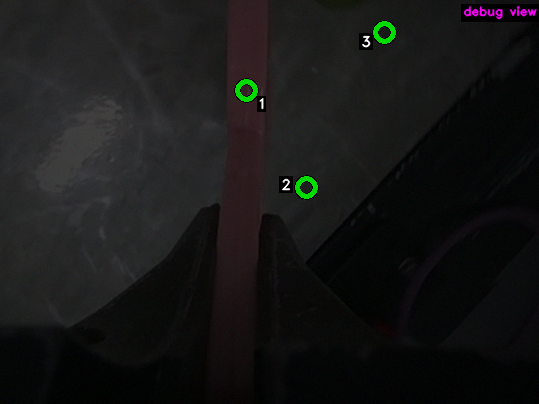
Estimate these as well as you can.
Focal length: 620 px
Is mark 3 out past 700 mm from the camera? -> No
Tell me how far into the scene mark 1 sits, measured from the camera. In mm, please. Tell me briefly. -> The camera sees mark 1 at a depth of 148 mm.
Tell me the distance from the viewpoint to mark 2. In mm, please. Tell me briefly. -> Relative to the camera, mark 2 sits at a depth of 344 mm.
